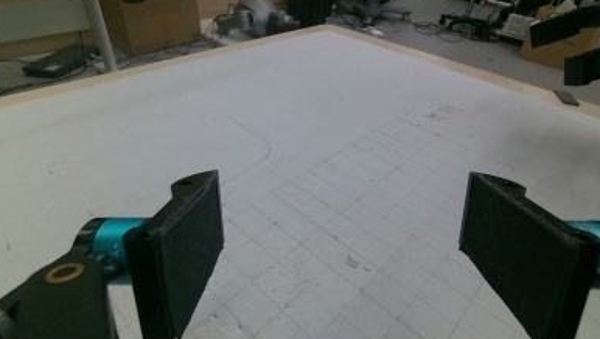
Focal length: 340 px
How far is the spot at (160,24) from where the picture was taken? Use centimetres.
221.1 cm
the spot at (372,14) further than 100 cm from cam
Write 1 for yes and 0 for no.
1
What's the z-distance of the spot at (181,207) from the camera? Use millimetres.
77 mm
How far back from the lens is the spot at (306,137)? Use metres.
0.314 m
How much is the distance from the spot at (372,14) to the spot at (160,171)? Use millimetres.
3257 mm
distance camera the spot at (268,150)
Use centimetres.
29.3 cm
